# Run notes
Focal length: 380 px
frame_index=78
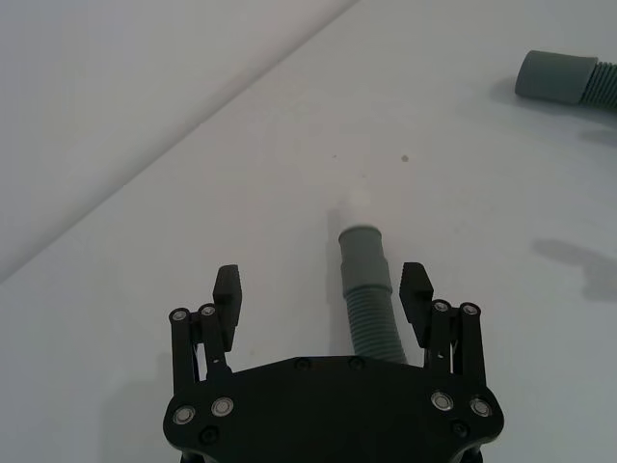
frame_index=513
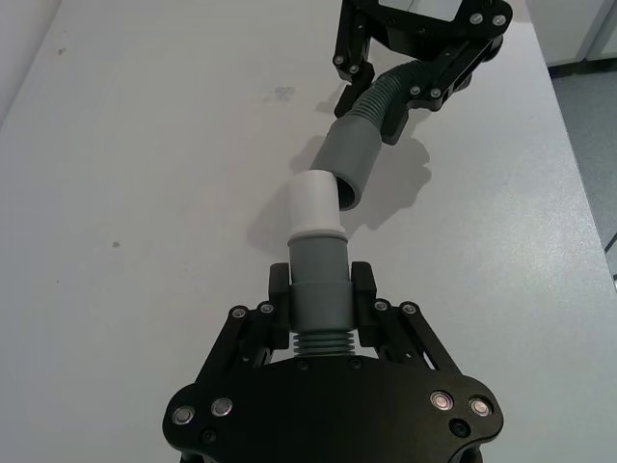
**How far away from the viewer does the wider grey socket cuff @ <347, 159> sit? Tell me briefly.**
15.2 centimeters or so.

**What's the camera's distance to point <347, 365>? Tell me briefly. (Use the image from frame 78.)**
11.0 centimeters.

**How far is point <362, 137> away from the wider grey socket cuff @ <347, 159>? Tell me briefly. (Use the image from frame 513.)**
Estimated: 1.4 centimeters.

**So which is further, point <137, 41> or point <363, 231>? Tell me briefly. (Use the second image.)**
Point <137, 41> is deeper.

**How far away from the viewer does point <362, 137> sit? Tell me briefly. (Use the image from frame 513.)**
Depth: 15.8 centimeters.

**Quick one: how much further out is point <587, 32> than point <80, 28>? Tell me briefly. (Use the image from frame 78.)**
Roughly 6.5 centimeters farther from the camera.

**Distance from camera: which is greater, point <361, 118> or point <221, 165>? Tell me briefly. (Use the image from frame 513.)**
Point <221, 165> is the farther one.

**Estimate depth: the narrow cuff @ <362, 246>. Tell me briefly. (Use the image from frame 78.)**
I'd estimate 20.0 centimeters.

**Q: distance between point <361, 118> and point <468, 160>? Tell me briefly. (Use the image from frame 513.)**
It's about 14.1 centimeters.

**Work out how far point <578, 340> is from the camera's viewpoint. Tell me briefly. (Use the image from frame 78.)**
19.0 centimeters or so.

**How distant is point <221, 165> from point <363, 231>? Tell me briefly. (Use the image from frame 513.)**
That's roughly 12.2 centimeters.

